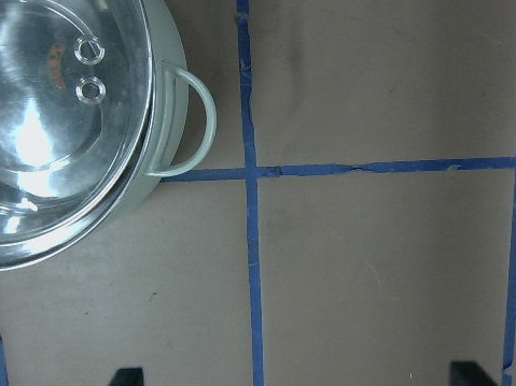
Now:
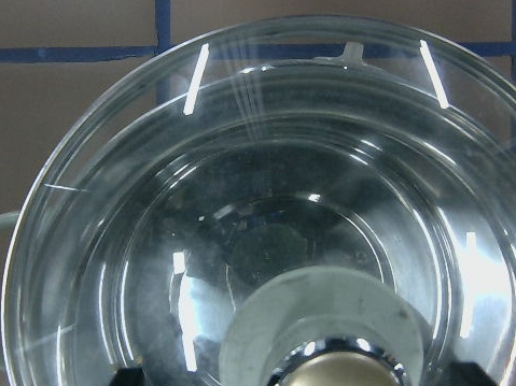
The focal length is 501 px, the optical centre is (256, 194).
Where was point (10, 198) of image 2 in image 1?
out of view
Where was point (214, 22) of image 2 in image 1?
out of view
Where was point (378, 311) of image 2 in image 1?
out of view
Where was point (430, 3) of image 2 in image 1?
out of view
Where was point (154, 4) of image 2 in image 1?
out of view
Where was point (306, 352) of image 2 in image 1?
out of view
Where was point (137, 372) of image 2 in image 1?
on the gripper
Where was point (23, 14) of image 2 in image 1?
out of view
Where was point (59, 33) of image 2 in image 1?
out of view
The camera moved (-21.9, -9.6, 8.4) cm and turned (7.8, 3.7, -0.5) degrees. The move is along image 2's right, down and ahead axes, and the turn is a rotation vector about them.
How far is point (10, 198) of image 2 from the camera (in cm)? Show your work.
In image 1: out of view, so can't triangulate
Depth by eye ≈ 32.9 cm
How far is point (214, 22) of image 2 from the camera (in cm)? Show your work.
In image 1: out of view, so can't triangulate
Depth by eye ≈ 33.1 cm
